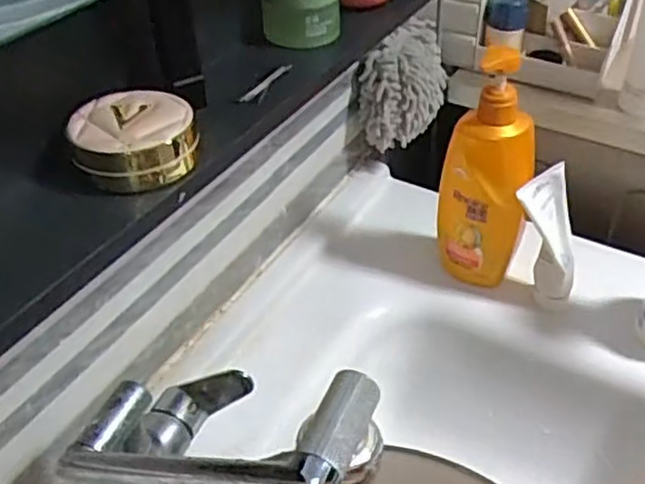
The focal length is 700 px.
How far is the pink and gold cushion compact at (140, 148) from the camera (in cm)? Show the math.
Edge pixels: (65, 138), (199, 138)
Actual span ~ 8.2 cm
Span in pixels = 199 - 65 = 134 px
Depth = focal length * actual span / span in pixels = 700 * 8.2 / 134 = 42.8 cm
